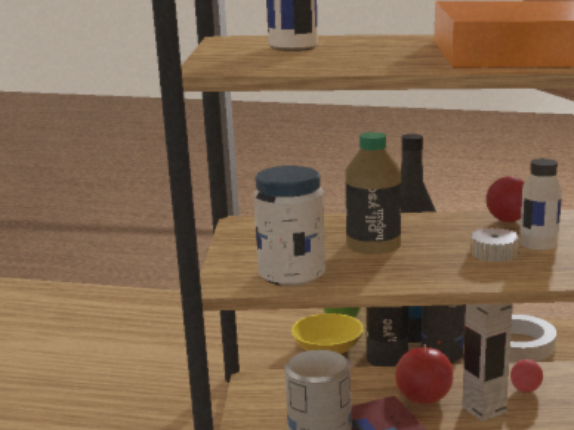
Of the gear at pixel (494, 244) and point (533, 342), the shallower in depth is the gear at pixel (494, 244).
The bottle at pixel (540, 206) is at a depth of 40 in.
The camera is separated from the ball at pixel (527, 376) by 45 in.
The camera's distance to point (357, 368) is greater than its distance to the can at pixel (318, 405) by 9 in.
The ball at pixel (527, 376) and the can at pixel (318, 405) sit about 12 in from each other.
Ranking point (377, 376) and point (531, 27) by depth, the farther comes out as point (377, 376).
